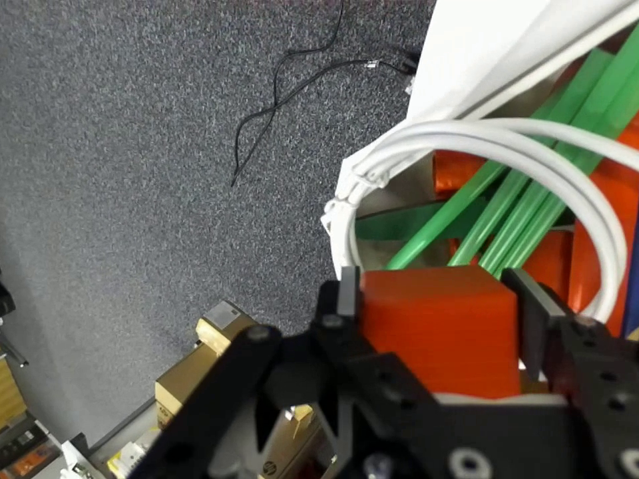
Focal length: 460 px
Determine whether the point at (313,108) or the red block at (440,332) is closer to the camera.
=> The red block at (440,332).
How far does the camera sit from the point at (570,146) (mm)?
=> 156 millimeters.
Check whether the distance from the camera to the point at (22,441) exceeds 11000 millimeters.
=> Nope.
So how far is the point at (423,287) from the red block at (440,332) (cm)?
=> 1.7 centimeters.
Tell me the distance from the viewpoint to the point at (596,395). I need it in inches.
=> 3.3 inches.
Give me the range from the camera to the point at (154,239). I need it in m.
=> 2.122 meters.
